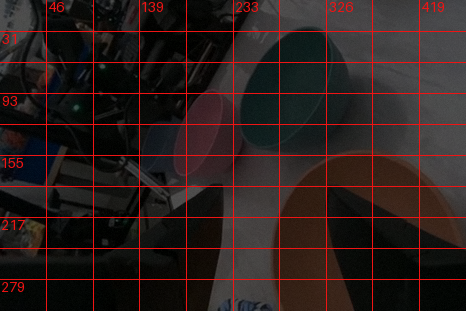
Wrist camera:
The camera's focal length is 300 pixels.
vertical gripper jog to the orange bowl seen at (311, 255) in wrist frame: down 0.134 m
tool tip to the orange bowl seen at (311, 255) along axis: 0.125 m
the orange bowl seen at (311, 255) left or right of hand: right
